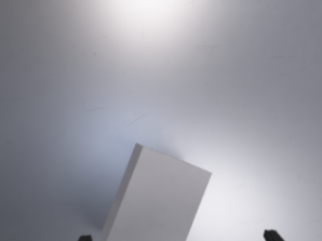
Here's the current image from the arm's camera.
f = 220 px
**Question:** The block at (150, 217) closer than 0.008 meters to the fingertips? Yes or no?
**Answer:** No

